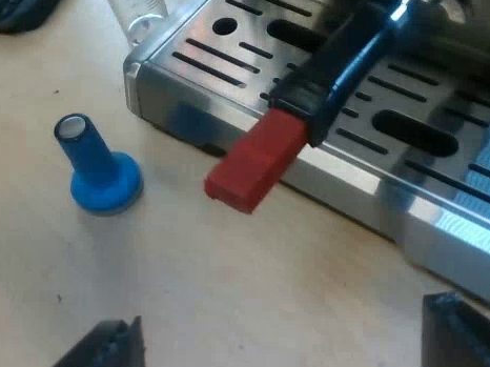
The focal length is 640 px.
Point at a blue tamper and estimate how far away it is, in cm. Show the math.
Location: (99, 171)
Edge pixels: (53, 134), (130, 204)
Span in the image = √((130 − 53)² + (204 − 134)²) = 104 px
True span ≈ 7.3 cm
Distance from the camera = focal length × true span / span in the image = 640 × 7.3 / 104 = 44.9 cm
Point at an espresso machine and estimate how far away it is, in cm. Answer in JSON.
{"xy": [430, 229], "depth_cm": 36.8}
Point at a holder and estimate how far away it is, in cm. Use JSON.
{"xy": [330, 66], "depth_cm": 28.8}
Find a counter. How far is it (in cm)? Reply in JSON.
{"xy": [241, 303], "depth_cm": 41.2}
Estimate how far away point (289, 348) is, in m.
0.39
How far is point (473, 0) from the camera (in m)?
0.39
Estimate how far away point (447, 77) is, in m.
0.41
